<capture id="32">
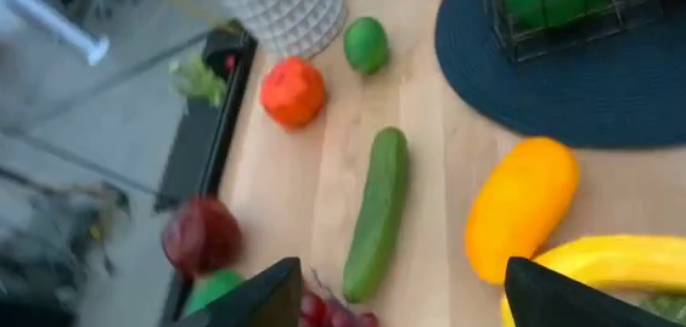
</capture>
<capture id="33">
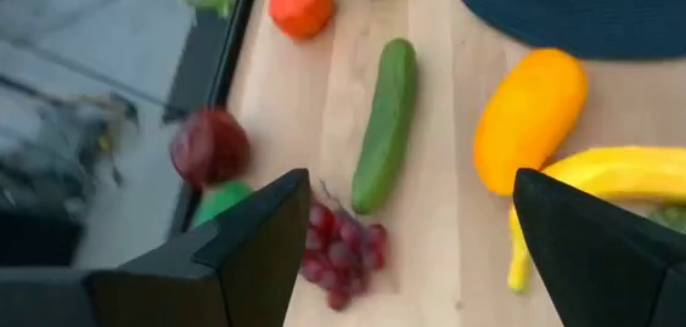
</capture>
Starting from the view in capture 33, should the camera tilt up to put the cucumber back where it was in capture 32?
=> yes
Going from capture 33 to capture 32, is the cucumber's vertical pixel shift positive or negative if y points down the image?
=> positive
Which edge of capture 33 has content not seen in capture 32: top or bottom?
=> bottom
